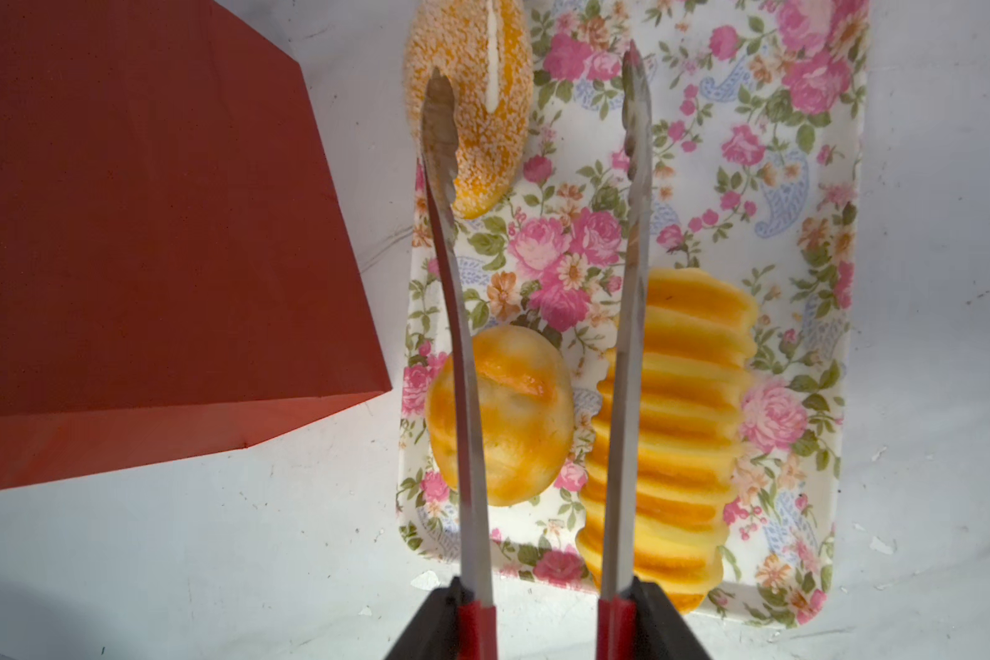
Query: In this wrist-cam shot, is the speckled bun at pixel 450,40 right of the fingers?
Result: No.
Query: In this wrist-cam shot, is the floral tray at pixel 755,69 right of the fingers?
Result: Yes.
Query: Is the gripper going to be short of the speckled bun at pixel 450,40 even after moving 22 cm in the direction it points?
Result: No.
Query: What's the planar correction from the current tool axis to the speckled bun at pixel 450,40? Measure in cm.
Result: 4.2 cm to the left, then 12.6 cm up.
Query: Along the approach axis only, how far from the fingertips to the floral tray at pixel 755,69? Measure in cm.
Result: About 18.5 cm.
